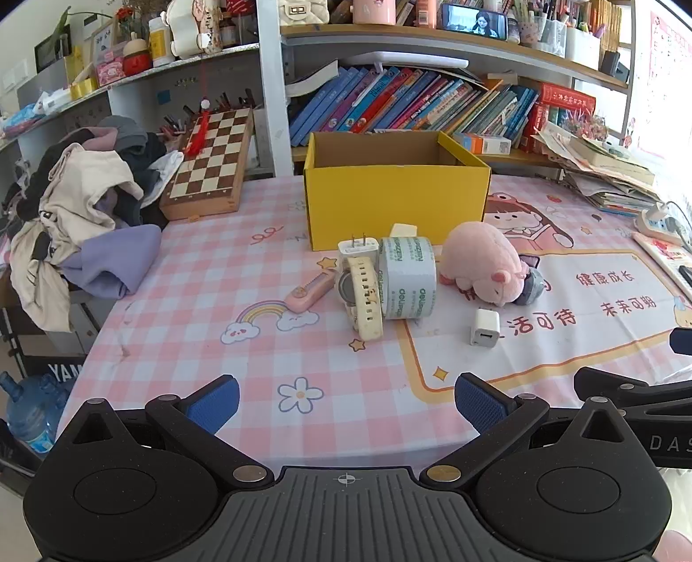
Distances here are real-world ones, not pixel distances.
[request] how far is it the spot at (469,164) to the spot at (455,510)
Use a full sentence.
[reply] distance from the spot at (469,164) to the spot at (455,510) is roughly 47.1 centimeters
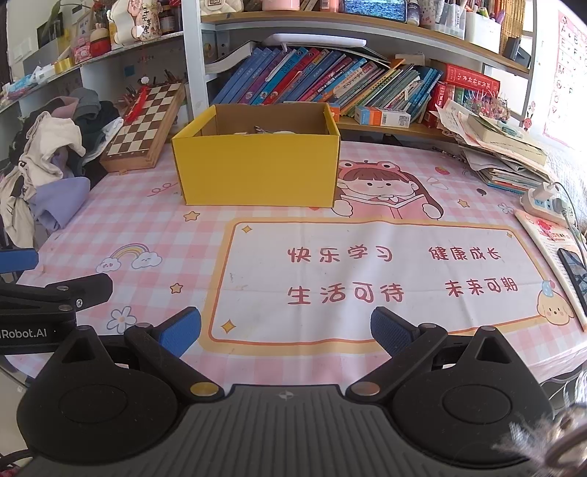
[request] how far is it the spot at (99,332) to the spot at (217,122)
Use a full sentence.
[reply] distance from the spot at (99,332) to the spot at (217,122) is roughly 46.3 centimeters
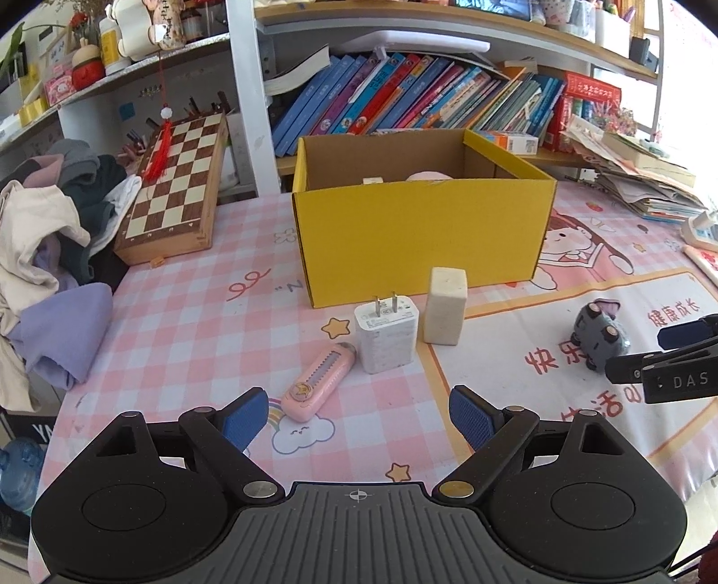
[request] how far is it the spot at (339,249) to the spot at (608,348)
Use a full sentence.
[reply] distance from the spot at (339,249) to the spot at (608,348) is roughly 24.5 centimeters
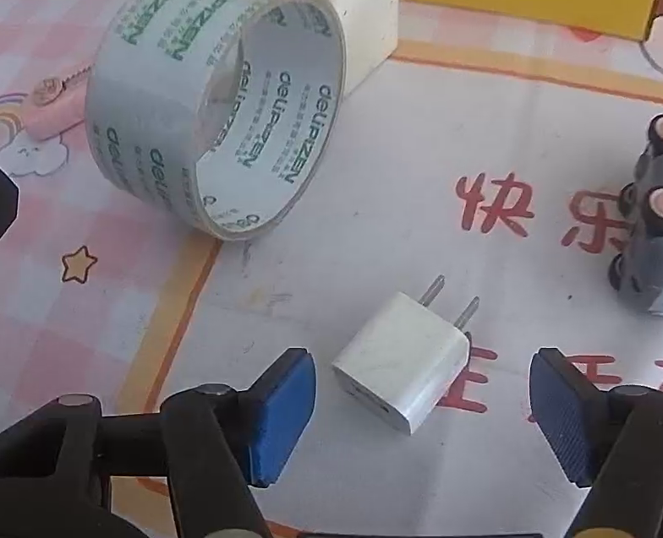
[request] how far is it the spot at (167,134) to the spot at (230,27)
Use a full sentence.
[reply] distance from the spot at (167,134) to the spot at (230,27) is roughly 3.3 centimeters
